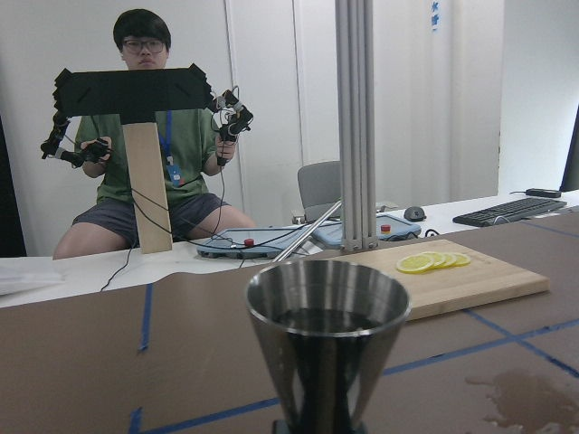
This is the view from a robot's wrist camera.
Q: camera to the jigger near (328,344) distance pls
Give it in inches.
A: about 6.5 in
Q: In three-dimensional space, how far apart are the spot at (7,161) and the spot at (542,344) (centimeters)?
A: about 247.8 cm
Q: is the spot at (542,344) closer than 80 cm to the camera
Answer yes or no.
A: yes
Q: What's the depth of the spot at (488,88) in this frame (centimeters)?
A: about 240.4 cm
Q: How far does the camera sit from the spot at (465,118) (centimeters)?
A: about 257.6 cm
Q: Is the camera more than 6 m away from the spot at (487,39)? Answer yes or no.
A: no
